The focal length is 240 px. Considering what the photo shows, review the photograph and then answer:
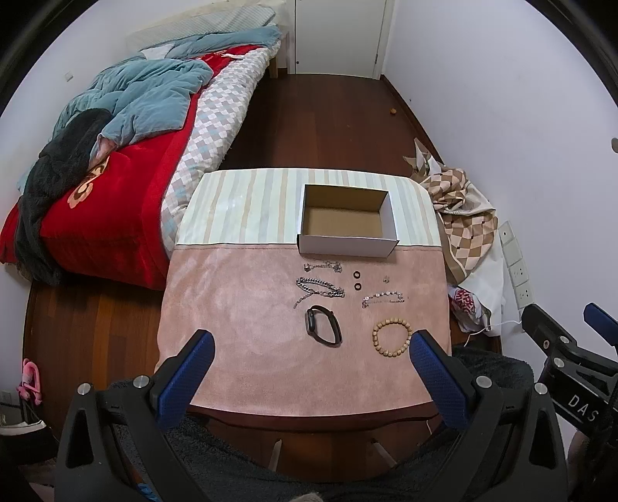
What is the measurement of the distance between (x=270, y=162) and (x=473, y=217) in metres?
1.025

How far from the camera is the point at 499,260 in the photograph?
2.437 feet

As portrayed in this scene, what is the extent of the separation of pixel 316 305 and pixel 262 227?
0.651ft

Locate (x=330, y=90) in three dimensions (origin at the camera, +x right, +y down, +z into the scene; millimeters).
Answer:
(171, -1445, 1630)

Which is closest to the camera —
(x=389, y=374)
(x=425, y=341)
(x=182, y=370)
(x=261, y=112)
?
(x=182, y=370)

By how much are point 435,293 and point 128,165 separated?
870 mm

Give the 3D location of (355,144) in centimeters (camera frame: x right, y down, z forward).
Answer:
(26.8, -70.4, 128.7)

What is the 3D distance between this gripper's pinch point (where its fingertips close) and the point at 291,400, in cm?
29.4

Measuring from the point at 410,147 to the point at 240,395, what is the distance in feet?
5.181

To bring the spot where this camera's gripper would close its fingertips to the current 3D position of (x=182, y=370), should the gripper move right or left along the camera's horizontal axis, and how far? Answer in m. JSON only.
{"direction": "left", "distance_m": 0.049}

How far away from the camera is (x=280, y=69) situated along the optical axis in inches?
69.22

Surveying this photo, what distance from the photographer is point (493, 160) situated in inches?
29.18

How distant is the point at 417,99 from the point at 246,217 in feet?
5.345

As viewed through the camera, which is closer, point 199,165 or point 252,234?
point 252,234

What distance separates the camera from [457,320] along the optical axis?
819 millimetres

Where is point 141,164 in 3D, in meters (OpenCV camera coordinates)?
(-0.475, -0.271, 0.499)

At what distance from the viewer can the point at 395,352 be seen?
38.0 centimetres

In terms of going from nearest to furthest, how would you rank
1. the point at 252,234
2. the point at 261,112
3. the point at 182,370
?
1. the point at 182,370
2. the point at 252,234
3. the point at 261,112

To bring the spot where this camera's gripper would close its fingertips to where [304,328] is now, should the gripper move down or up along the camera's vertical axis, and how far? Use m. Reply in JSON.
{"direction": "down", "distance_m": 0.082}

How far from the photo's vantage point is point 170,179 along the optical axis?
1.614 feet

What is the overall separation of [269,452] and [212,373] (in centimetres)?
55.5

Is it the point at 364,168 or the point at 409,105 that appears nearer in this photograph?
the point at 364,168

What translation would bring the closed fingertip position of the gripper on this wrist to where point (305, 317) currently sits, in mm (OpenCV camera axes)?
(-9, 64, 278)

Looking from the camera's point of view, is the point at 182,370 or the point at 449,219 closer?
the point at 182,370

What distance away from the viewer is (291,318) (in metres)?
0.406

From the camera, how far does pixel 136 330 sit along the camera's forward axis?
30.09 inches

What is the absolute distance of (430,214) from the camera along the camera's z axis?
1.681ft
